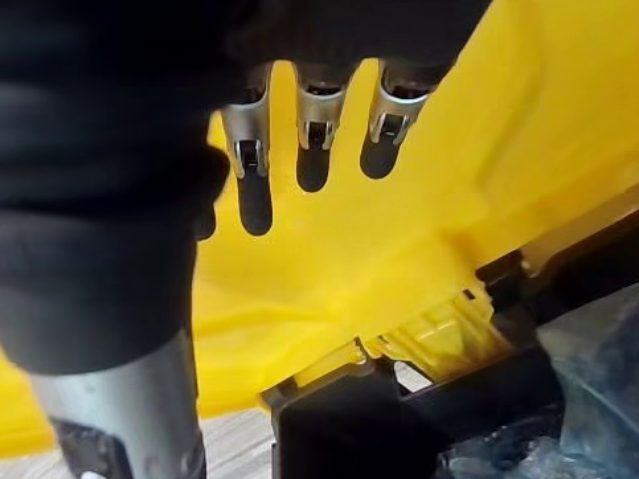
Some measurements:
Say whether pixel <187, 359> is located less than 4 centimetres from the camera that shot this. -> no
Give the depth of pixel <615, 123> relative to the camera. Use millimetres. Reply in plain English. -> The estimated depth of pixel <615, 123> from the camera is 255 millimetres.
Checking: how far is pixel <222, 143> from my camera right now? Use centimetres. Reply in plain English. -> The camera is separated from pixel <222, 143> by 17.6 centimetres.
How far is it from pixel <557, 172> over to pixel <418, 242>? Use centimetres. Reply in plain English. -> Straight-line distance, pixel <557, 172> to pixel <418, 242>: 9.3 centimetres.
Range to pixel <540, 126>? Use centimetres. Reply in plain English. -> The estimated depth of pixel <540, 126> from the camera is 24.6 centimetres.
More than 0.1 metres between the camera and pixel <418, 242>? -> yes
